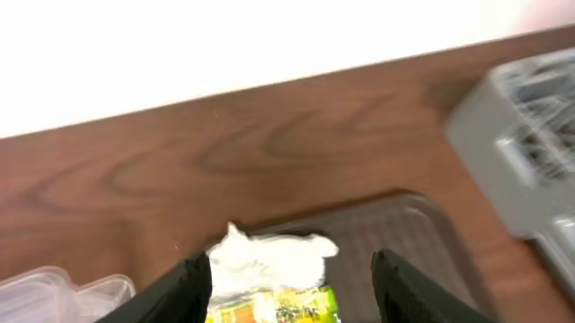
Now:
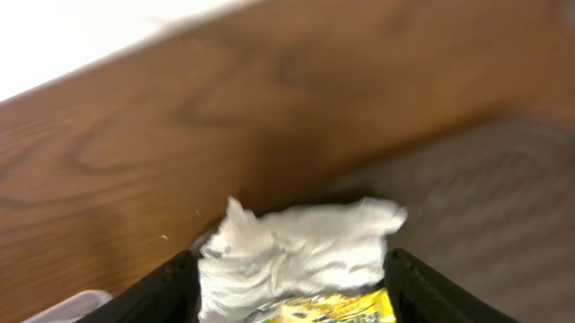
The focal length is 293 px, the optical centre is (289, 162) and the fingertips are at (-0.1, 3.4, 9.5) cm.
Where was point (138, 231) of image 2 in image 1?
[155, 240]
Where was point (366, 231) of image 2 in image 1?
[313, 253]
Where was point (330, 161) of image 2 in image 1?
[295, 207]
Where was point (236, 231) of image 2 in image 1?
[233, 243]
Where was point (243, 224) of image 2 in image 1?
[238, 240]
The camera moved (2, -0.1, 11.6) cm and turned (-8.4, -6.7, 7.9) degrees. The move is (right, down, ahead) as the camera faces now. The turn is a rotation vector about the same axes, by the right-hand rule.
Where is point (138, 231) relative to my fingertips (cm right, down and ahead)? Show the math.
Same point in image 1: (155, 240)
Lens distortion: small
With the camera's turn undone = (155, 240) rotated by (8.4, 6.7, -7.9) degrees = (206, 207)
Parallax in x = 206 - 138 = 68 px
Pixels from centre = 206 - 289 = -83 px
Depth = (focal length × move right - pixels from centre × move ahead) / parallax = (293 × 2 - (-83) × 11.6) / 68 = (586 - (-962.8)) / 68 = 1548.8 / 68 = 22.8 cm
Right of the camera ≈ -11.9 cm
Down from the camera ≈ 5.5 cm
Offset = (right, down, depth) - fingertips = (-11.9, 5.5, 22.8) - (-0.1, 3.4, 9.5) = (-11.8, 2.1, 13.3) cm
If I closed now, would that point be between the fingertips? no
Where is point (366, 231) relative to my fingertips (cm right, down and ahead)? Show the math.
Same point in image 1: (313, 253)
Lens distortion: small
With the camera's turn undone = (313, 253) rotated by (8.4, 6.7, -7.9) degrees = (356, 203)
Parallax in y = 203 - 231 = -28 px
Pixels from centre = 203 - 162 = 41 px
Depth = (focal length × move down - pixels from centre × move ahead) / parallax = (293 × (-0.1) - 41 × 11.6) / (-28) = (-29.3 - 475.6) / (-28) = -504.9 / (-28) = 18.0 cm
Right of the camera = (x - centre x) × depth / focal length = (366 - 289) × 18.0 / 293 = 4.7 cm
Down from the camera = (y - centre y) × depth / focal length = (231 - 162) × 18.0 / 293 = 4.2 cm
Offset = (right, down, depth) - fingertips = (4.7, 4.2, 18.0) - (-0.1, 3.4, 9.5) = (4.8, 0.8, 8.5) cm
If I closed now, would that point be between the fingertips? no
